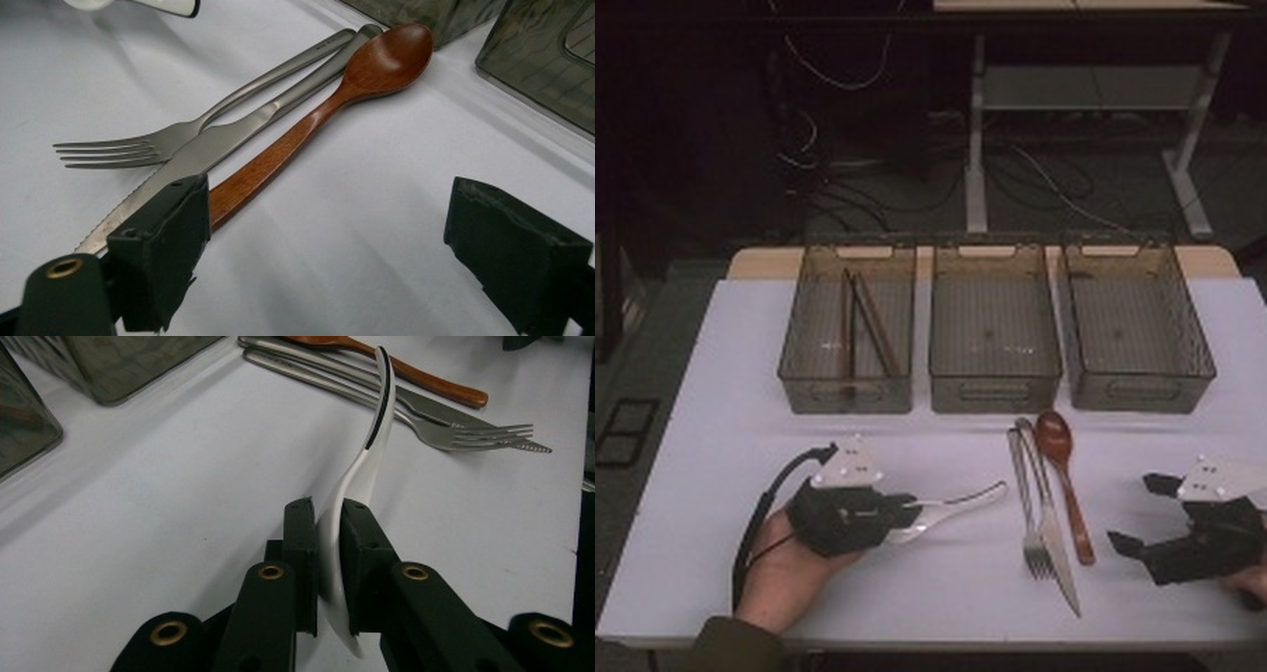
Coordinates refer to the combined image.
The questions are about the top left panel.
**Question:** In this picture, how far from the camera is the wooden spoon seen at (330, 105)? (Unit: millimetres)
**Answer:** 161 mm.

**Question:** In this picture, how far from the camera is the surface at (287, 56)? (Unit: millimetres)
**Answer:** 204 mm.

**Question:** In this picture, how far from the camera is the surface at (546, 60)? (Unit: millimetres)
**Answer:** 155 mm.

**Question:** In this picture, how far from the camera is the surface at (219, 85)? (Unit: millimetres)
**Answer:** 190 mm.

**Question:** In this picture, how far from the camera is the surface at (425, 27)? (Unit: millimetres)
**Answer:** 185 mm.

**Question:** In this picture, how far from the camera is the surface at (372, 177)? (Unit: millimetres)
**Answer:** 146 mm.

